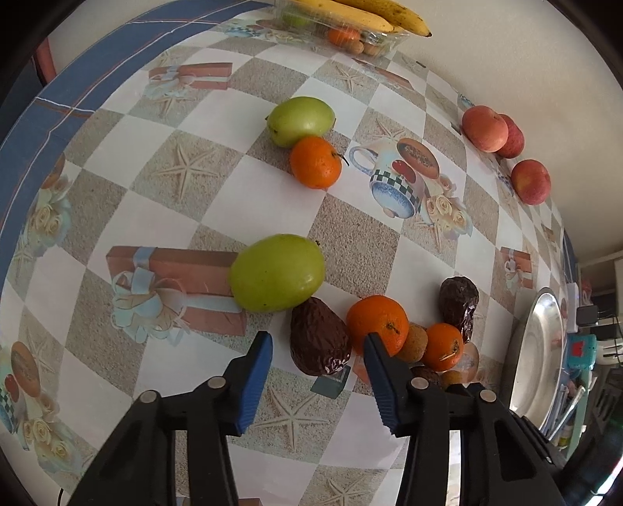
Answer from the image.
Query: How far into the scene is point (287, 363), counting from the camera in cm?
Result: Roughly 13.4 cm
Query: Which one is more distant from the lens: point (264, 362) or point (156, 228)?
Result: Point (156, 228)
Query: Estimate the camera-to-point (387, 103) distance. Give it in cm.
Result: Roughly 19.9 cm
